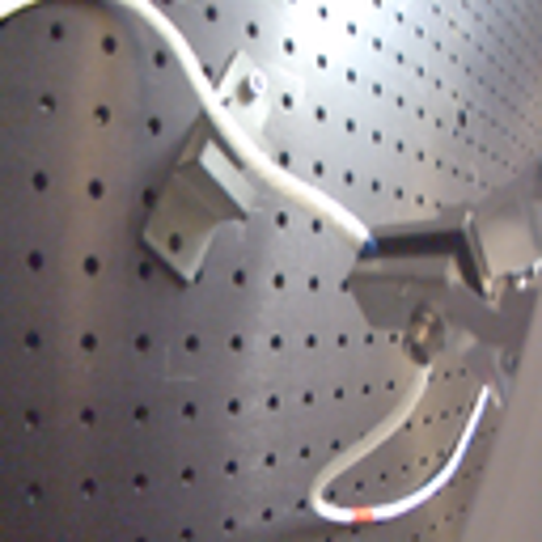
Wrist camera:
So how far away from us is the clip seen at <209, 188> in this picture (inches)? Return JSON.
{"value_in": 7}
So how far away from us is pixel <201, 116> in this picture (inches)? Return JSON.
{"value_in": 8}
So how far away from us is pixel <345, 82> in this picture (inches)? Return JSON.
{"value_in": 10}
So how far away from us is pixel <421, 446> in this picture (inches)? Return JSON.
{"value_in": 12}
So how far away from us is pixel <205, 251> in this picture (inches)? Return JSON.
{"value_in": 8}
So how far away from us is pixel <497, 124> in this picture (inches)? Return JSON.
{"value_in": 15}
